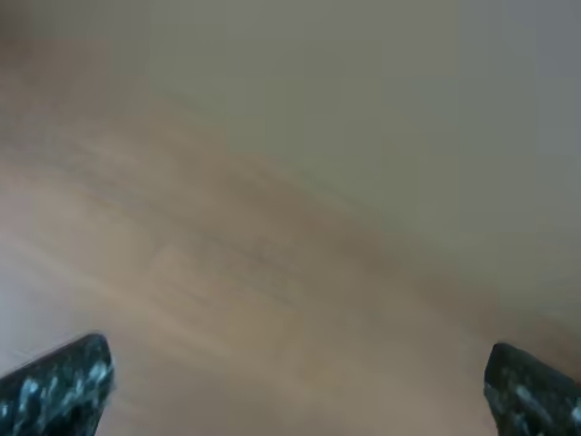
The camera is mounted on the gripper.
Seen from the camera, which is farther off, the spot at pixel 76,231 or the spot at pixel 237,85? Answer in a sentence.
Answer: Given the spot at pixel 76,231 and the spot at pixel 237,85, the farther one from the lens is the spot at pixel 237,85.
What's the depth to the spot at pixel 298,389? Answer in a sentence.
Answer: The spot at pixel 298,389 sits 37.4 cm from the camera.
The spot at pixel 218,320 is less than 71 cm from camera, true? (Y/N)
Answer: Y.
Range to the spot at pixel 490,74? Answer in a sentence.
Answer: The range from the camera to the spot at pixel 490,74 is 53.8 cm.
